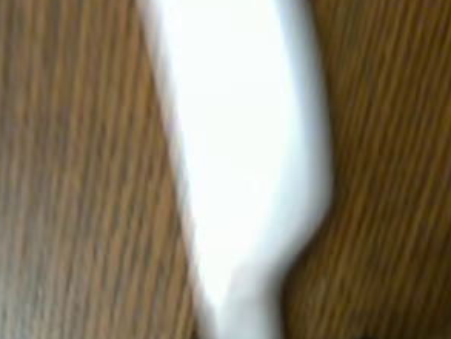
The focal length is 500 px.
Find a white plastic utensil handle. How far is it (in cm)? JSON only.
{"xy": [230, 39], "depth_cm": 7.6}
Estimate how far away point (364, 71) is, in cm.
8.3
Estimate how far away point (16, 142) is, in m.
0.080
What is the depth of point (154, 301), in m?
0.091
